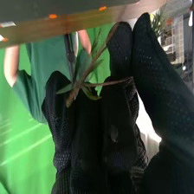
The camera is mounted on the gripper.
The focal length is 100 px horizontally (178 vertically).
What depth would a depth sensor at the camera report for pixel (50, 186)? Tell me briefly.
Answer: Roughly 1.4 m.
